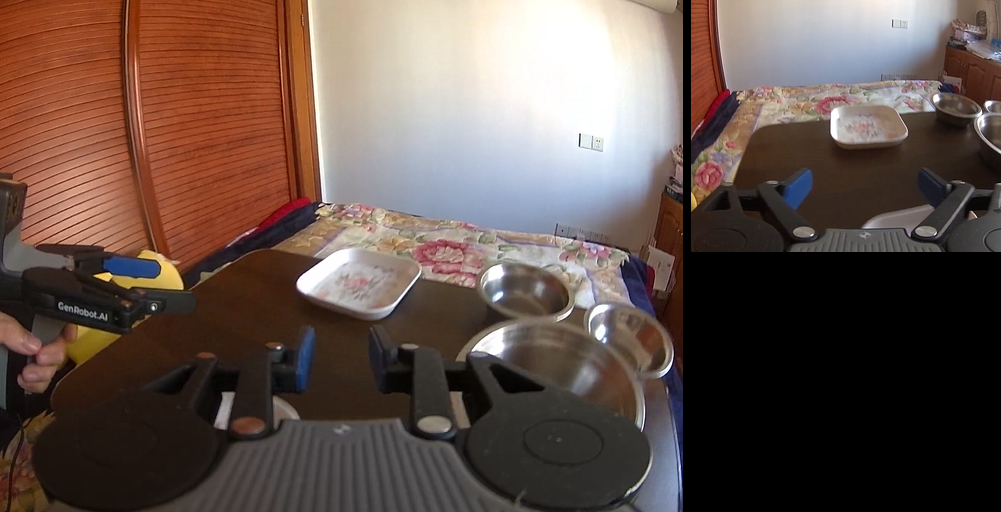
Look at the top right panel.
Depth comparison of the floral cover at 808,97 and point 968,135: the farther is the floral cover at 808,97.
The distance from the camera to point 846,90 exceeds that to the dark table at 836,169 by 1040mm.
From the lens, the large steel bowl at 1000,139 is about 362mm away.
